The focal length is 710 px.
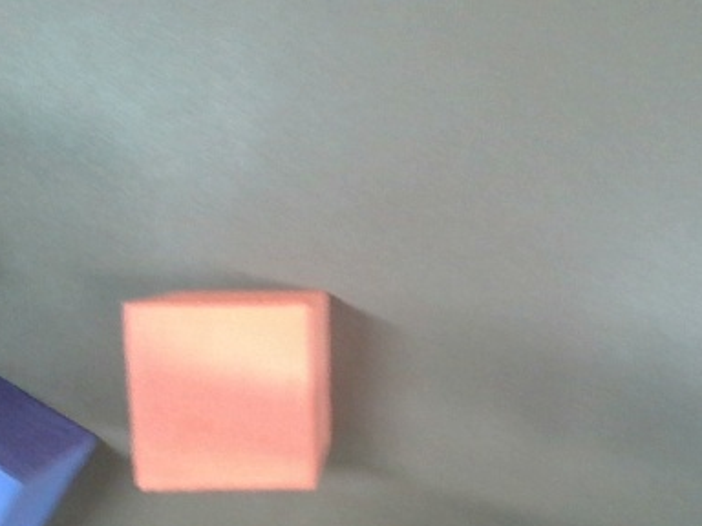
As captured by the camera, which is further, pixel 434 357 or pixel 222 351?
pixel 434 357

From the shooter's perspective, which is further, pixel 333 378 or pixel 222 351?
pixel 333 378

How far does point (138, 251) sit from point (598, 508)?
0.706ft

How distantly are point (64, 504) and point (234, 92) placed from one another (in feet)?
0.594

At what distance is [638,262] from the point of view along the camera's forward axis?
0.905 ft

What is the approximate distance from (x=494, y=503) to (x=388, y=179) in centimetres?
13.9

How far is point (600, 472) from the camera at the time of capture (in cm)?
27.9

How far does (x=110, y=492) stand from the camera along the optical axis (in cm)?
29.4

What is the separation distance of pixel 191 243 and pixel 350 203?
0.065 m

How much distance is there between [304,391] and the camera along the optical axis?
0.736 feet

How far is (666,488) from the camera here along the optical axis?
278mm

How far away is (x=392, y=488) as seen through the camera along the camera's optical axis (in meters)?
0.286

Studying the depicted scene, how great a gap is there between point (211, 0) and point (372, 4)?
61 millimetres

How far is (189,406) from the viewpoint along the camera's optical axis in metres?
0.227

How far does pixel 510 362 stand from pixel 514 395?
0.54 inches

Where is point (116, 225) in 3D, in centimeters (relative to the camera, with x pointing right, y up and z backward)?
(-9.2, 1.4, -29.1)

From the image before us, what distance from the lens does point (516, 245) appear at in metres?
0.279

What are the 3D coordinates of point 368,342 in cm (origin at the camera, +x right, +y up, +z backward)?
(0.7, -3.2, -28.5)

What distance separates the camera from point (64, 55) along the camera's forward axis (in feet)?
0.951

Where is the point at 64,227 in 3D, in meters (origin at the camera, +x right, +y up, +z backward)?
(-0.112, 0.013, -0.292)
